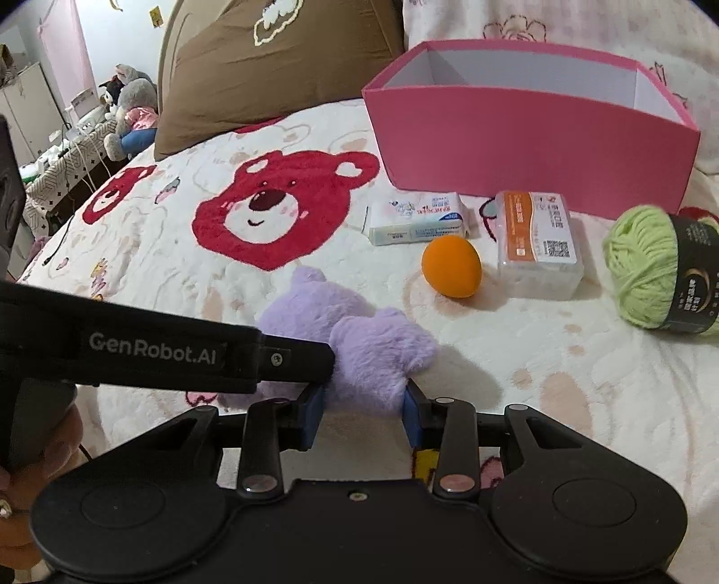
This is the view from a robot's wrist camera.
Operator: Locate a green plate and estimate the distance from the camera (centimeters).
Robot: not visible
